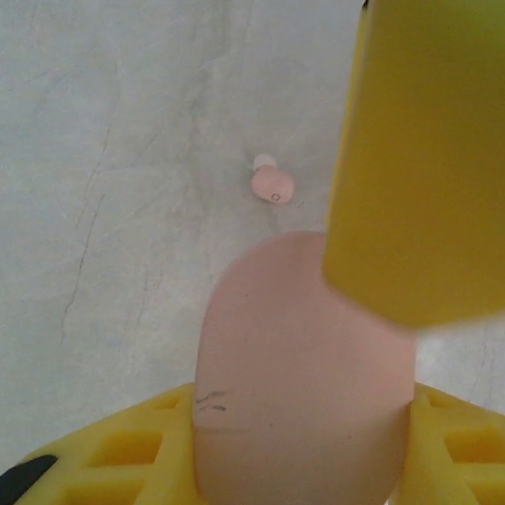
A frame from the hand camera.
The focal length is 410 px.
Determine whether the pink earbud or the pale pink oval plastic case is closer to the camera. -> the pale pink oval plastic case
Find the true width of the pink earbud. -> 0.7 inches
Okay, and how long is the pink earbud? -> 1.0 inches
